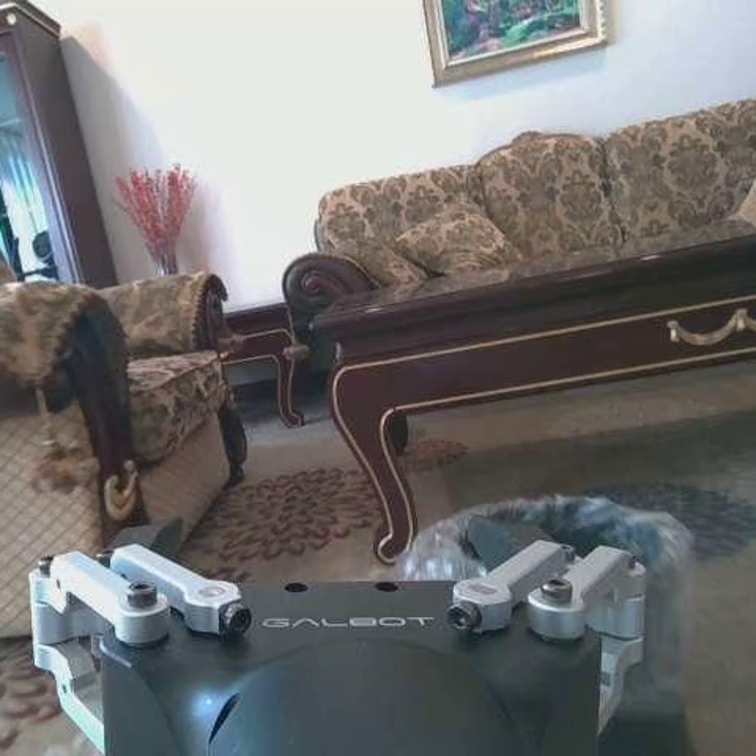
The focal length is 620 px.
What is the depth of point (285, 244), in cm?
320.8
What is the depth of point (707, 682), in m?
0.776
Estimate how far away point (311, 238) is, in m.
3.186
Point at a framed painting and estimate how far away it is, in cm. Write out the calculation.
Location: (479, 38)
Edges: (430, 42), (606, 31)
Apparent size = √((606 − 430)² + (42 − 31)²) = 176 px
True size ≈ 79.2 cm
Depth = focal length × true size ÷ apparent size = 620 × 79.2 ÷ 176 = 279.0 cm
